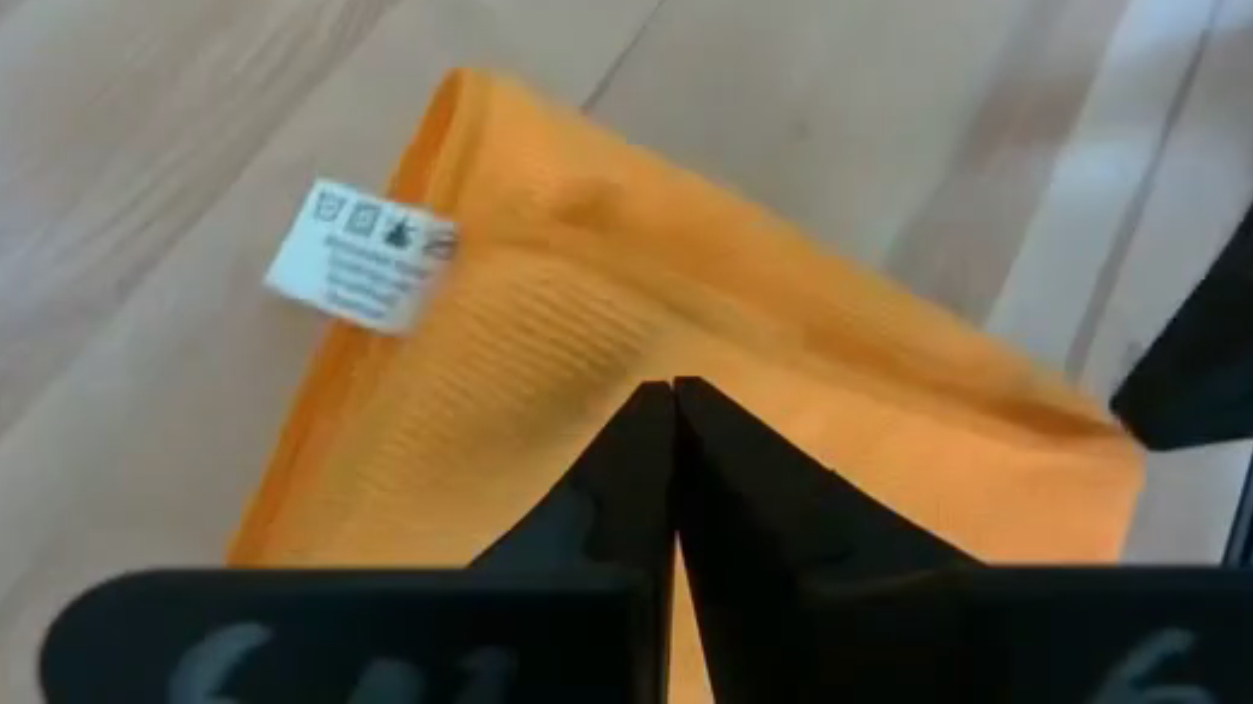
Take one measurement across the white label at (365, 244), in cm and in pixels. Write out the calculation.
Actual size ≈ 2.3 cm
Edges: (337, 316), (385, 197)
Apparent size = sqrt((385 - 337)^2 + (316 - 197)^2) = 128 px
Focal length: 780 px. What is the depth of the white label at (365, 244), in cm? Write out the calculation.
Distance = focal length * actual size / apparent size = 780 * 2.3 / 128 = 14.0 cm
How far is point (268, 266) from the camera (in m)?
0.144
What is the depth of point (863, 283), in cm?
17.4
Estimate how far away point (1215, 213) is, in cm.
28.9
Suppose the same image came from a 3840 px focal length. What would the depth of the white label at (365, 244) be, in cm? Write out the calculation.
Distance = focal length * actual size / apparent size = 3840 * 2.3 / 128 = 69.0 cm
